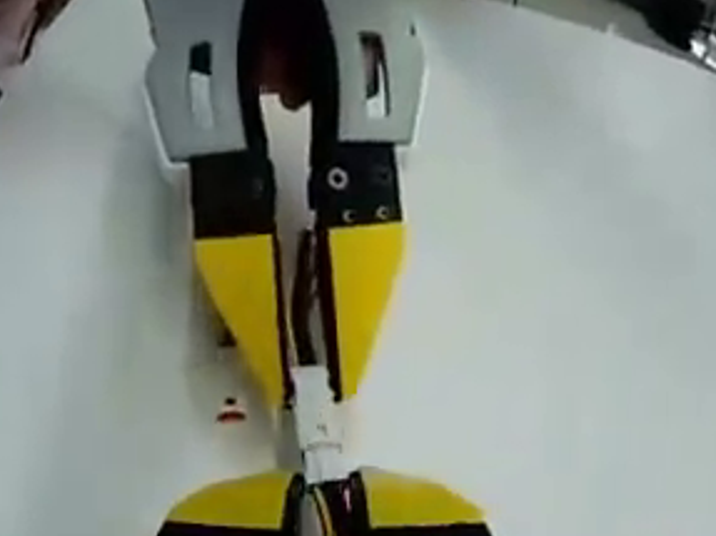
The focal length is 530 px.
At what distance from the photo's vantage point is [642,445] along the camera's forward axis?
192 mm

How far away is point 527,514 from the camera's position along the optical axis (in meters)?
0.165

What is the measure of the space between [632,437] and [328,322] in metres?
0.146

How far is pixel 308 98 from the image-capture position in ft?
0.561

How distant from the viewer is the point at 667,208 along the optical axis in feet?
1.055

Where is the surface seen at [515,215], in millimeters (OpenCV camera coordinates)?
(84, -27, 271)

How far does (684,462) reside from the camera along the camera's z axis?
19.0 centimetres

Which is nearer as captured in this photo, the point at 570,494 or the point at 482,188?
the point at 570,494

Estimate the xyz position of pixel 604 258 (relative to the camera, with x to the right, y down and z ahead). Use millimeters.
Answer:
(135, -4, 267)

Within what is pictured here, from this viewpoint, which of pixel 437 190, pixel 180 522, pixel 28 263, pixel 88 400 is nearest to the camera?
pixel 180 522

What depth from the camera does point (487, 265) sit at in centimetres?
24.2

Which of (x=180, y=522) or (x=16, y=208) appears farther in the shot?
(x=16, y=208)

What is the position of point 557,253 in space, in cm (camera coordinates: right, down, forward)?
(10.3, -0.7, 26.0)

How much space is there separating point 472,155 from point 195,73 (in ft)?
0.650

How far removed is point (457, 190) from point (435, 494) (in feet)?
0.656

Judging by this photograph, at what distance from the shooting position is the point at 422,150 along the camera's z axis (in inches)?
11.52

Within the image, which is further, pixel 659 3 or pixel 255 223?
pixel 659 3

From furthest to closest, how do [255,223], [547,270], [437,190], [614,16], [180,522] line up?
1. [614,16]
2. [437,190]
3. [547,270]
4. [255,223]
5. [180,522]

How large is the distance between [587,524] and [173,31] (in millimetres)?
216

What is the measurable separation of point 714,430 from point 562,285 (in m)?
0.109

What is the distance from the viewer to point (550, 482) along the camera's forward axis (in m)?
0.174

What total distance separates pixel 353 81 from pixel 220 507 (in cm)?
11.3

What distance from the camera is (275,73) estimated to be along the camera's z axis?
16.5cm
